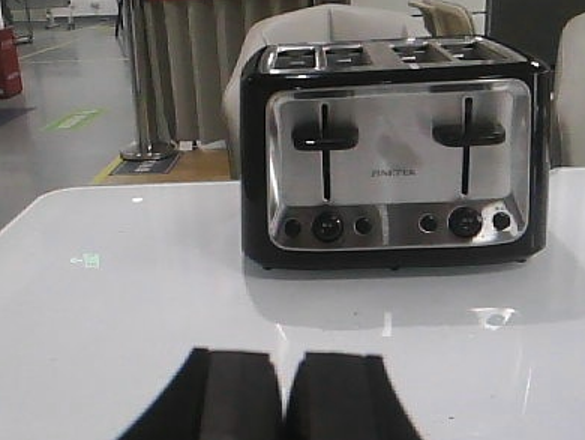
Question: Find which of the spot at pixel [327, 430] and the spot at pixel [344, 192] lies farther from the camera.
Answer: I think the spot at pixel [344, 192].

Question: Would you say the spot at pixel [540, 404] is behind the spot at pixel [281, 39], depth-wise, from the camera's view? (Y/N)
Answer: N

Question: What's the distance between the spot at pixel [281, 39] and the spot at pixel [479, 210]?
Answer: Estimated: 997 millimeters.

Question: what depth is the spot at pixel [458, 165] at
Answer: I'd estimate 608 millimeters.

